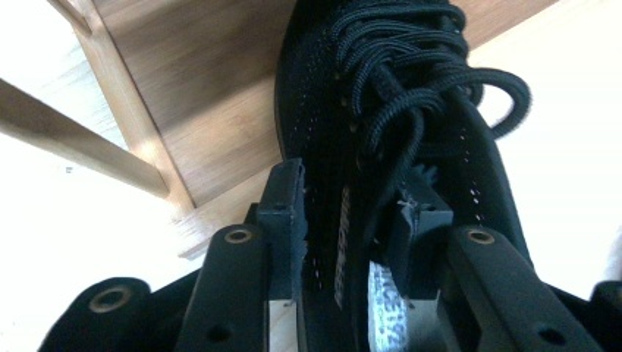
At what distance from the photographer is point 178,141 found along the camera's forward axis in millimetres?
204

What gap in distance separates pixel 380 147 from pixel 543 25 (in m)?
0.213

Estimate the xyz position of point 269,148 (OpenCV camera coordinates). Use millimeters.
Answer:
(-26, -17, 201)

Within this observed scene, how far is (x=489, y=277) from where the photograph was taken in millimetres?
60

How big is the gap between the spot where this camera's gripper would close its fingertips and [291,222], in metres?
0.039

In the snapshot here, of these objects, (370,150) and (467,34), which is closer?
(370,150)

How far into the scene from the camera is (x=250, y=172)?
0.643ft

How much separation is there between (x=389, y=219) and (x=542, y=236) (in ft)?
0.492

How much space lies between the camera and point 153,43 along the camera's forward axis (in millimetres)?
225

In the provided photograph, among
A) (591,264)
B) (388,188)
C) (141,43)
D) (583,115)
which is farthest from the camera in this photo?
(141,43)

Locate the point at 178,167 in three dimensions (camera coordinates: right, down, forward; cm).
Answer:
(-8.3, -0.5, 19.8)

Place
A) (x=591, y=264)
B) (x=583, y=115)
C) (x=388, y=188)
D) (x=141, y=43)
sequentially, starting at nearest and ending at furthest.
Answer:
(x=388, y=188), (x=591, y=264), (x=583, y=115), (x=141, y=43)

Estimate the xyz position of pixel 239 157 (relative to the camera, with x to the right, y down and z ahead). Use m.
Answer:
(-0.045, -0.012, 0.199)

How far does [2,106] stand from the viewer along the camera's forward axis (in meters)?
0.093

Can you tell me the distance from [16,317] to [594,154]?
0.360 meters

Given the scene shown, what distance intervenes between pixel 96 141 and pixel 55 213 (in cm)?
10.1

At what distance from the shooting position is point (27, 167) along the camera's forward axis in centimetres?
20.8

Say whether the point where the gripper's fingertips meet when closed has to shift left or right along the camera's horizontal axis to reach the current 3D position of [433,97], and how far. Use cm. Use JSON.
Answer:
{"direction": "right", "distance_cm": 2.9}

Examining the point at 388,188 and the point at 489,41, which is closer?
the point at 388,188

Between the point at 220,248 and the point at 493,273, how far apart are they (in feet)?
0.183

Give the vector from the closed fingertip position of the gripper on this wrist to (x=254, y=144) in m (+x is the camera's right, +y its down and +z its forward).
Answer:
(-0.045, -0.028, 0.088)

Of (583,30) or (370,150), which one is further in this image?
(583,30)

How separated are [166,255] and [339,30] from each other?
0.516 feet

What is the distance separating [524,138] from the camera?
0.201 meters

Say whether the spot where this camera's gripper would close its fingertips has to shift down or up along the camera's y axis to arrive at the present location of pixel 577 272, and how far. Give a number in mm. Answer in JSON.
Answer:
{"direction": "down", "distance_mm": 47}

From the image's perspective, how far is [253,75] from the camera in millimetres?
216

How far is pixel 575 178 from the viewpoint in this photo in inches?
7.61
